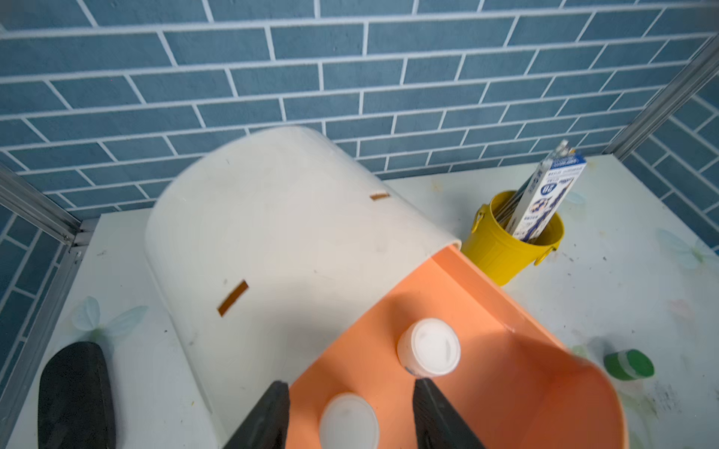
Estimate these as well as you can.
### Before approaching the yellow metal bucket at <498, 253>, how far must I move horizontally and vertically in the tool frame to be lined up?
right by 20.9 cm / down by 8.8 cm

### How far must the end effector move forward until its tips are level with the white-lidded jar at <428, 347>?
5.3 cm

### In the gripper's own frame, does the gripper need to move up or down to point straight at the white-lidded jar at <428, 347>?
down

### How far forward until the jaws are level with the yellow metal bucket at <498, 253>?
24.8 cm

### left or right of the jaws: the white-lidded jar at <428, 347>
right

